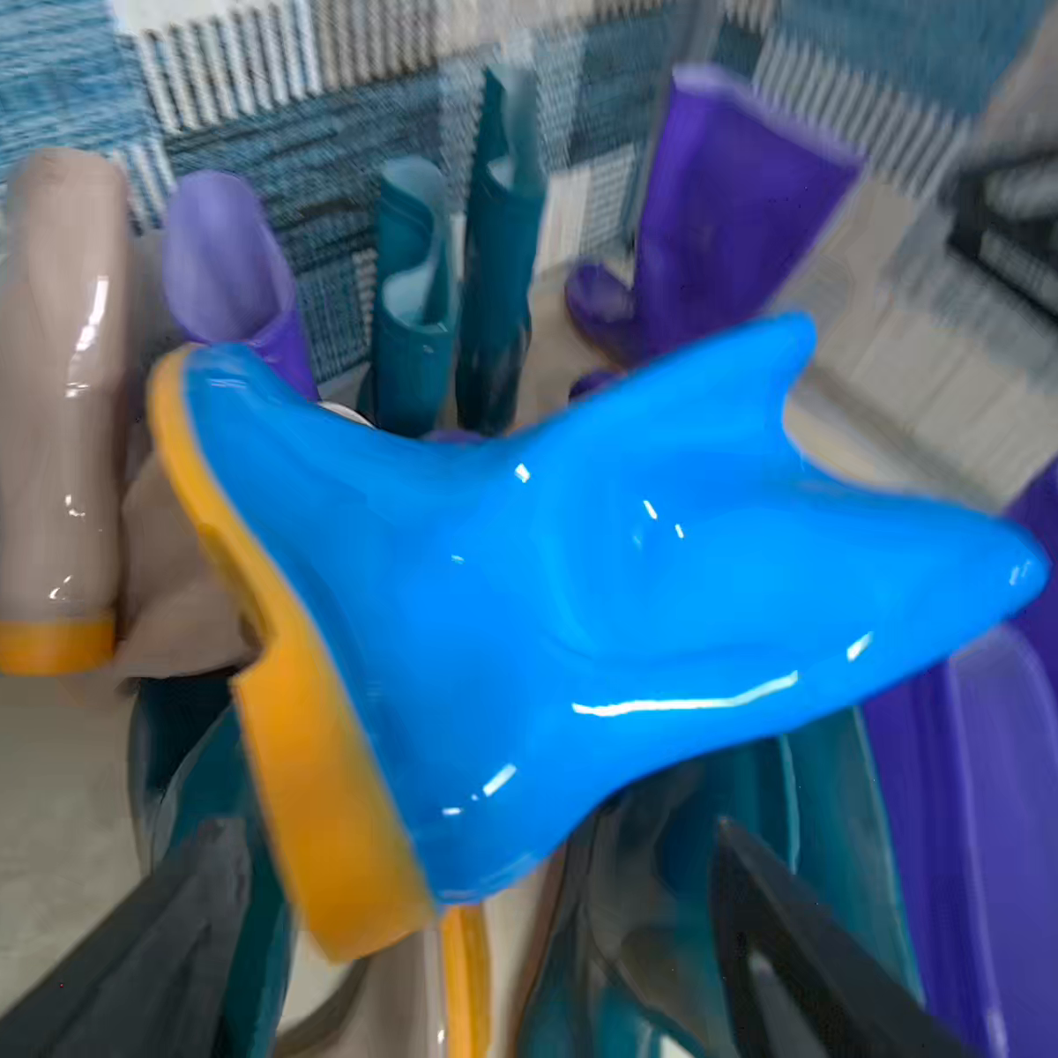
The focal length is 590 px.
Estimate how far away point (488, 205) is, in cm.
40.6
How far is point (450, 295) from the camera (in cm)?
33.8
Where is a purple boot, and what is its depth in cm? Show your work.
Pixel: (228, 284)
Edge pixels: (167, 304), (292, 278)
Size in the image = sqrt((292 - 167)^2 + (304 - 278)^2) = 128 px
Physical size ≈ 6.5 cm
Distance from the camera = focal length * physical size / size in the image = 590 * 6.5 / 128 = 30.0 cm
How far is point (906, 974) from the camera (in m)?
0.186
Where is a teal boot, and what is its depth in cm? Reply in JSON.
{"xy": [510, 182], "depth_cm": 38.7}
